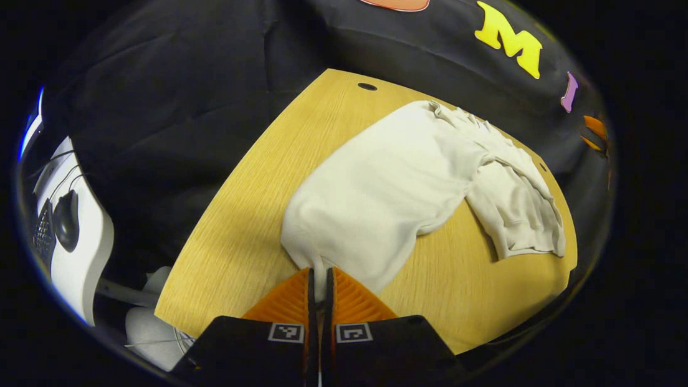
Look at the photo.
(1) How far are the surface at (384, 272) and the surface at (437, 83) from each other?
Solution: 0.684 meters
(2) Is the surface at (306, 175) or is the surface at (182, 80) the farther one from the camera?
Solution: the surface at (182, 80)
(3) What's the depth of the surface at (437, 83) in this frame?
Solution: 0.523 meters
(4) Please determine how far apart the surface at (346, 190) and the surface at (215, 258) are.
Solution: 0.134 meters
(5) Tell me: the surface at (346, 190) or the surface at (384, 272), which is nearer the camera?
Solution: the surface at (384, 272)
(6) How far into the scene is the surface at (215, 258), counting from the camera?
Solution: 0.124 meters
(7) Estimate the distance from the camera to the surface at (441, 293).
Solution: 0.145 meters
